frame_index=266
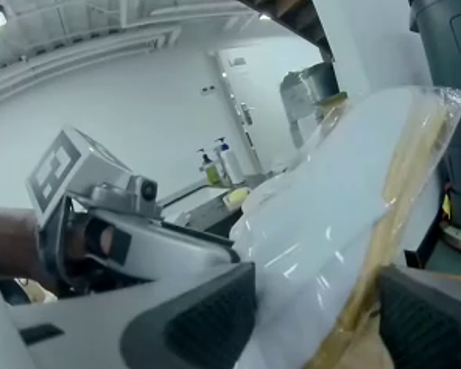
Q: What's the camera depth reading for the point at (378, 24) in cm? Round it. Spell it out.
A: Fifty-nine centimetres.
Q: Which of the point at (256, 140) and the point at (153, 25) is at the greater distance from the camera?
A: The point at (256, 140).
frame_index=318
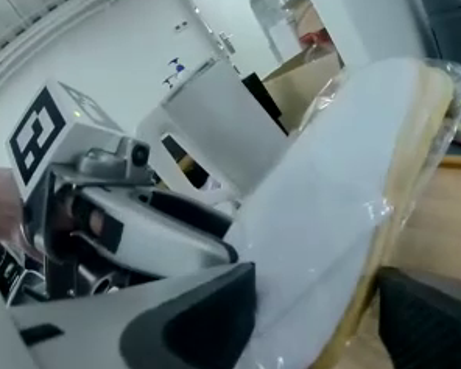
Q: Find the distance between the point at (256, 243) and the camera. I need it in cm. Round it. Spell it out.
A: Twelve centimetres.
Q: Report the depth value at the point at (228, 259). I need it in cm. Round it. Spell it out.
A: Thirteen centimetres.
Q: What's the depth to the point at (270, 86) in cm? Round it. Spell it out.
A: Ninety-four centimetres.
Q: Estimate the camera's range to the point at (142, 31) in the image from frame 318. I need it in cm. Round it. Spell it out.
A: Two hundred seventy-four centimetres.
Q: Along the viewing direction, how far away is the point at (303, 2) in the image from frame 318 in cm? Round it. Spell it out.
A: Ninety-eight centimetres.
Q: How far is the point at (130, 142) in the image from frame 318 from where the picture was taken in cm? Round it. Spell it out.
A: Twenty centimetres.
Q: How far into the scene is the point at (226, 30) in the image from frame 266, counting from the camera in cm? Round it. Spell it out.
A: Three hundred thirty centimetres.
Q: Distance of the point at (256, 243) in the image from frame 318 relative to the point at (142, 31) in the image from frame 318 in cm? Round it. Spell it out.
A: Three hundred forty-five centimetres.
